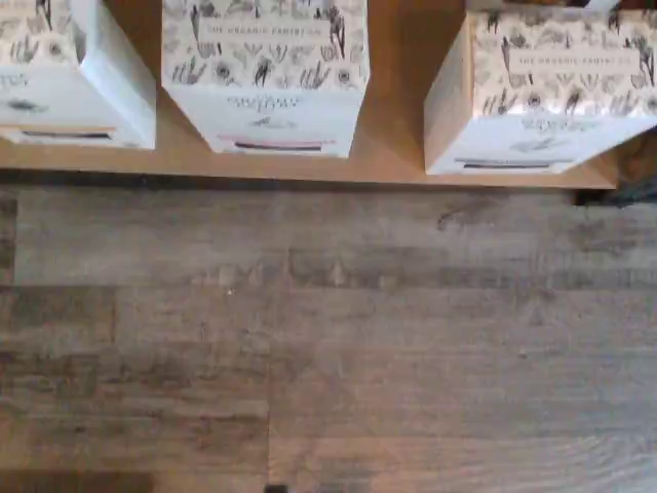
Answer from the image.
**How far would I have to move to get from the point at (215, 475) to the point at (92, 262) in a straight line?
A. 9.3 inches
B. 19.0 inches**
A

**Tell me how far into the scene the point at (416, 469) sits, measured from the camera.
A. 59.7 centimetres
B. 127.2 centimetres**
A

